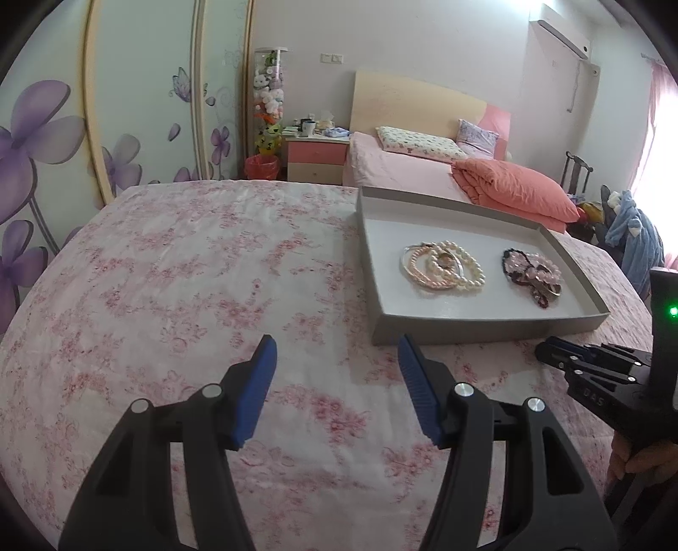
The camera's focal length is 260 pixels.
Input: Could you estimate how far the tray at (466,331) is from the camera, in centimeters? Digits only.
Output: 17.5
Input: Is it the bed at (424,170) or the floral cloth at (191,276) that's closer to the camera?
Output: floral cloth
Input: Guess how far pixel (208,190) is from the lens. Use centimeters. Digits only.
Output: 35.1
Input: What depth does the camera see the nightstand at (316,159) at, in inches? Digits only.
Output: 70.6
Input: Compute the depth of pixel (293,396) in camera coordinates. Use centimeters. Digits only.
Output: 15.0
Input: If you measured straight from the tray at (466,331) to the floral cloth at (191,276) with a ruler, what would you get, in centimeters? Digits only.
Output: 24.1
